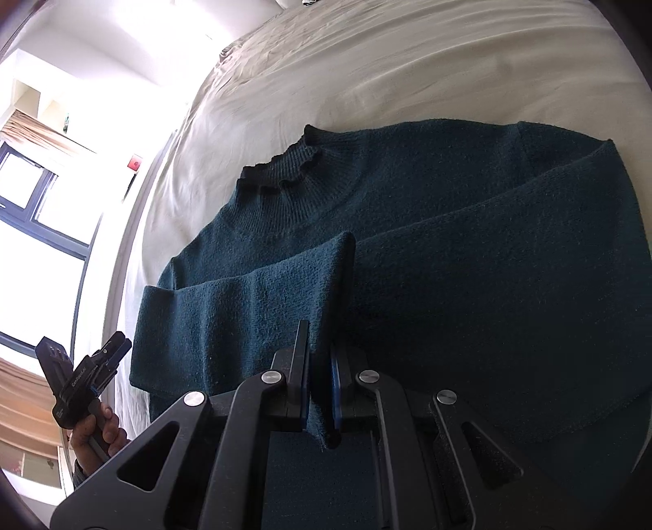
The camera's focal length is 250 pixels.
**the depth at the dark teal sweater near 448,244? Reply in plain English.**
That's 12.5 centimeters.

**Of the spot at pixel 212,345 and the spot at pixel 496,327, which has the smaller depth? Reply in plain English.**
It looks like the spot at pixel 496,327 is nearer.

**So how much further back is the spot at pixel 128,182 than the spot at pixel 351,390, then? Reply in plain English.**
by 164.6 centimeters

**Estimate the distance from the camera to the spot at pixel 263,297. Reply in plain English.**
Depth: 14.8 centimeters.

